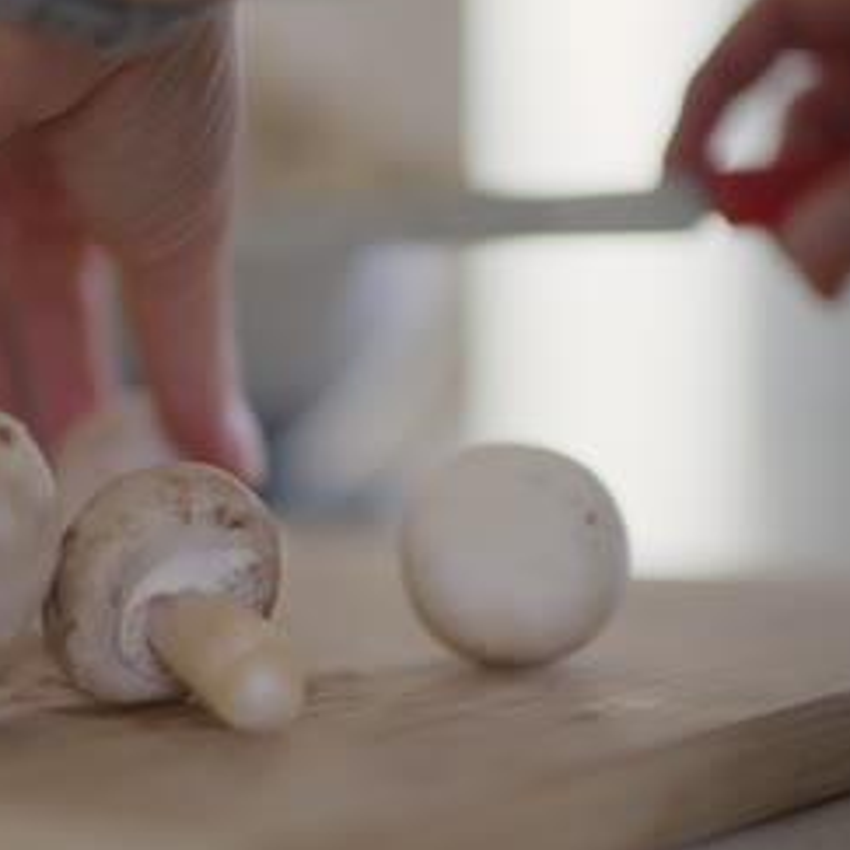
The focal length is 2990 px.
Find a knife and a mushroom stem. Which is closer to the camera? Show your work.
Knife: pixel (550, 208), depth ≈ 68.9 cm
Mushroom stem: pixel (229, 659), depth ≈ 48.9 cm
Depths: 48.9 < 68.9
Answer: mushroom stem
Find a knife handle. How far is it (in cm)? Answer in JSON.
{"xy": [771, 187], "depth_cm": 68.1}
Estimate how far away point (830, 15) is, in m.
0.738
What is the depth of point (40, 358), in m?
0.699
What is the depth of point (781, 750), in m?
0.494
